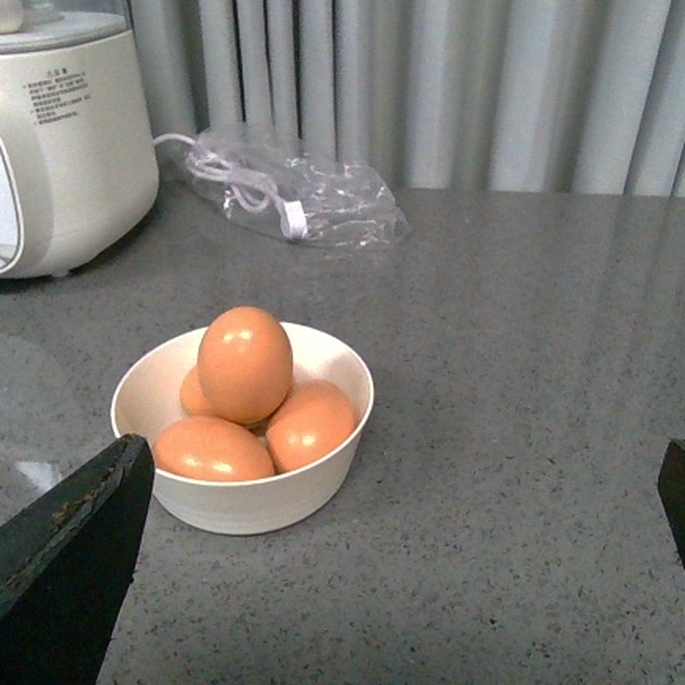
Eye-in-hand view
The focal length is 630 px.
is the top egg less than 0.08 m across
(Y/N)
Y
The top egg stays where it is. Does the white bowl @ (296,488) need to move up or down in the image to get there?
up
